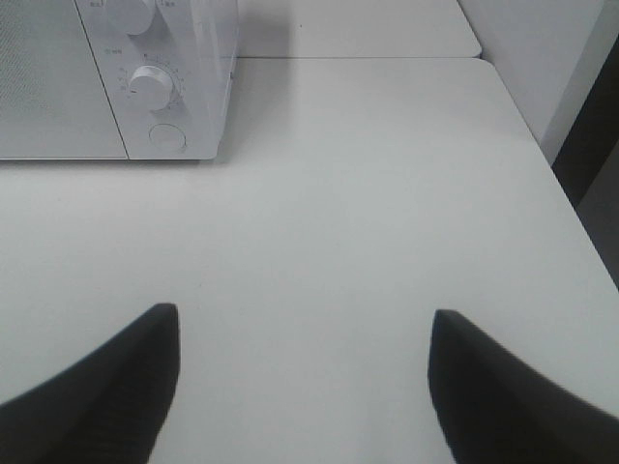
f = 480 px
Which direction along each gripper axis, and how far, to get the fingertips on the microwave @ (146, 87) (m)?
Answer: 0.139 m to the left / 0.023 m up / 0.349 m forward
